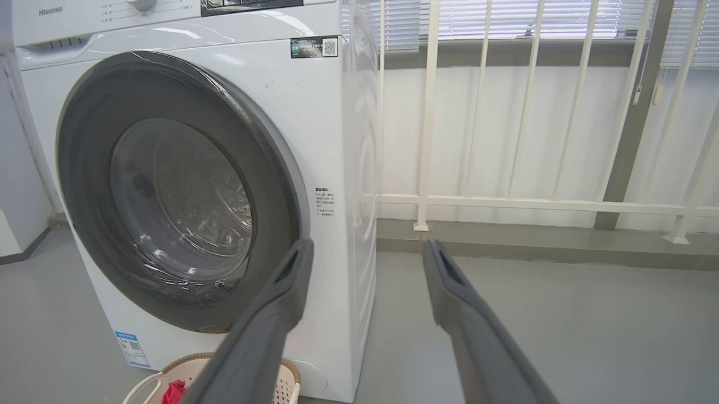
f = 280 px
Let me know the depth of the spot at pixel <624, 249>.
106.9 centimetres.

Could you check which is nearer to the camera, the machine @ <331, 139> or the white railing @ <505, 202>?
The machine.

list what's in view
A washing machine, a basket with something red in it, a white railing, window blinds, a grey floor and two gripper fingers.

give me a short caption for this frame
A gripper faces a white front-loading washing machine in a room with a railing along the windows.

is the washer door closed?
Yes, it looks closed.

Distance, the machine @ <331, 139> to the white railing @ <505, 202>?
104.4 centimetres.

